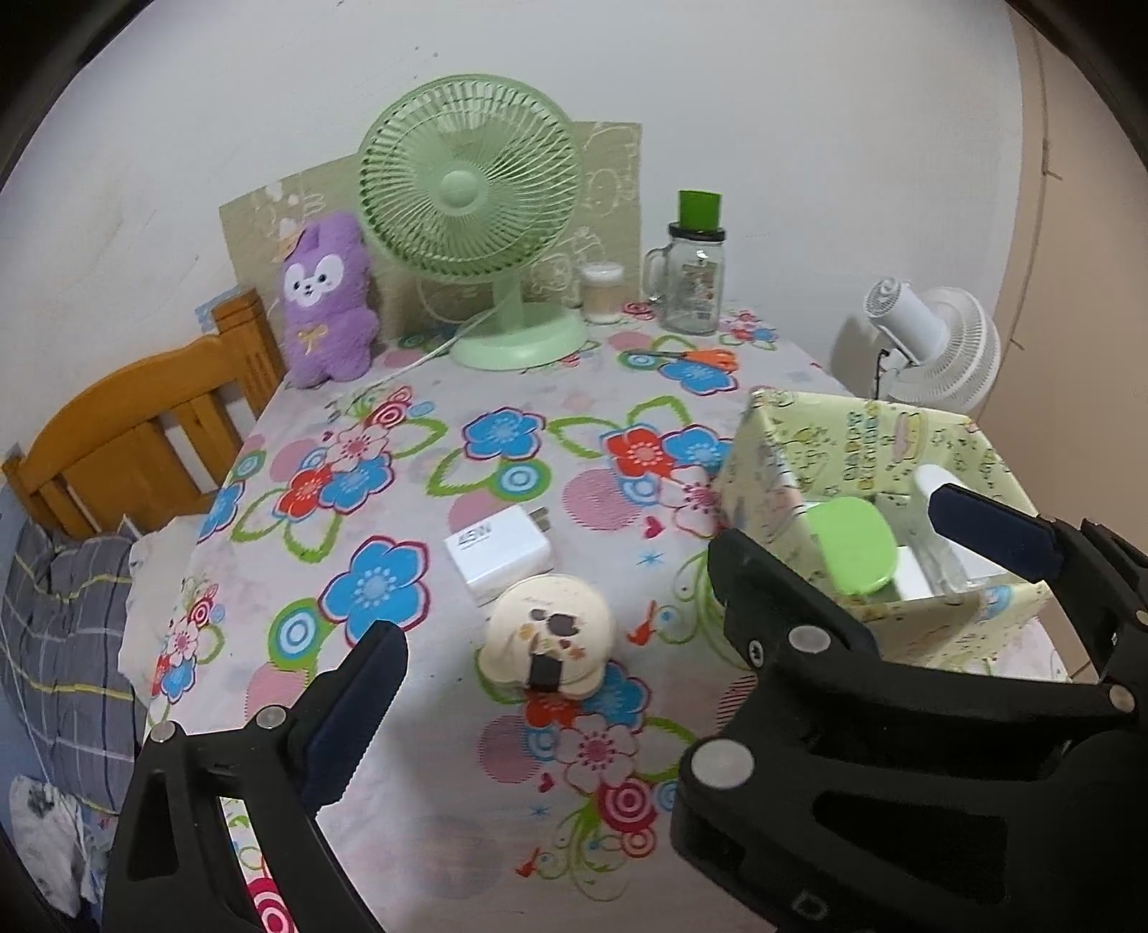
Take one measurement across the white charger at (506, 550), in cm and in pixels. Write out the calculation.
Actual size ≈ 4.5 cm
Endpoints: (489, 517), (522, 579)
Apparent size = sqrt((522 - 489)^2 + (579 - 517)^2) = 70 px
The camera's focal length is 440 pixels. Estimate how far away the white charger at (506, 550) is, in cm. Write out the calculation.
Depth = focal length * actual size / apparent size = 440 * 4.5 / 70 = 28.3 cm
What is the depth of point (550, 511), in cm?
31.7
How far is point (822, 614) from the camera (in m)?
0.066
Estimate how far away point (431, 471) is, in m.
0.355
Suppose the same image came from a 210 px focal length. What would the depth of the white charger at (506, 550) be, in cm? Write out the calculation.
Depth = focal length * actual size / apparent size = 210 * 4.5 / 70 = 13.5 cm
